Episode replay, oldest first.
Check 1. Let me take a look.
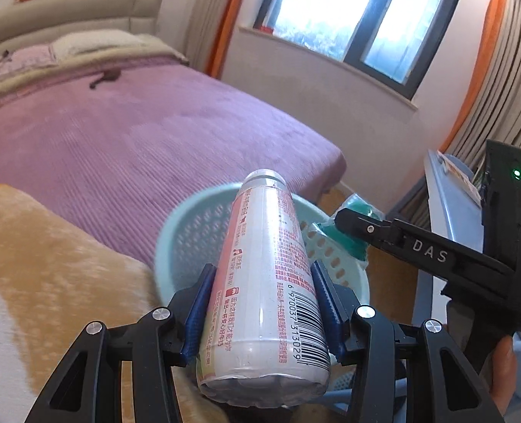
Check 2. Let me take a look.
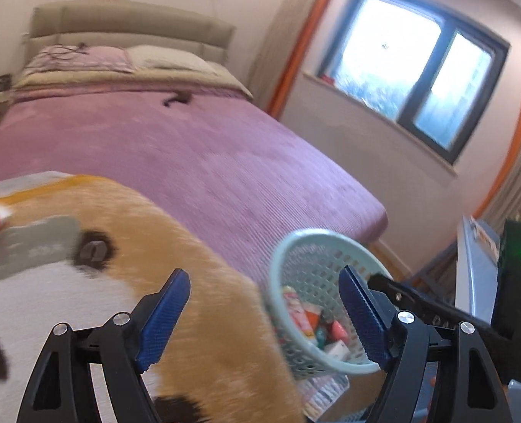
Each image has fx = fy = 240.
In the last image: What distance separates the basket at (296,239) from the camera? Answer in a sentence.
That's 383 mm.
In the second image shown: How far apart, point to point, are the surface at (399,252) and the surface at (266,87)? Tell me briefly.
Looks like 2011 mm.
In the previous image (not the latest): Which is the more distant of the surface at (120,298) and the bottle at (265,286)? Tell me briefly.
Probably the surface at (120,298).
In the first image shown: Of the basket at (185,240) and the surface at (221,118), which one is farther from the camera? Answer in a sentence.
That would be the surface at (221,118).
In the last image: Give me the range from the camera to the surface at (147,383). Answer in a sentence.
It's about 137 mm away.
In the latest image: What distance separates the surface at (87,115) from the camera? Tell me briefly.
759 mm from the camera.
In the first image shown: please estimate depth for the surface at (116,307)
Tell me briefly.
About 148 mm from the camera.
